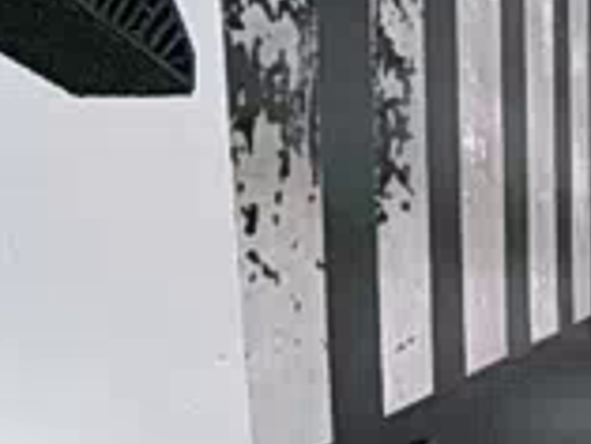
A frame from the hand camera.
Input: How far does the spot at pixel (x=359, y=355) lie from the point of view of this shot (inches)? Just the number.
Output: 97.1
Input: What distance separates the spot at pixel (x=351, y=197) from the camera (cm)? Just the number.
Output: 245.9
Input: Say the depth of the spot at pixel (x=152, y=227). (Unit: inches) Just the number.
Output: 24.9
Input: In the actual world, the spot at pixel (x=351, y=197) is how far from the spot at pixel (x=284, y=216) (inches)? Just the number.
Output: 14.2
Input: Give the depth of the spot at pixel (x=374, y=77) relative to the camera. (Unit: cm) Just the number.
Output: 261.5
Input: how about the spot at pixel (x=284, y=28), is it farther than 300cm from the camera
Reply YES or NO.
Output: NO
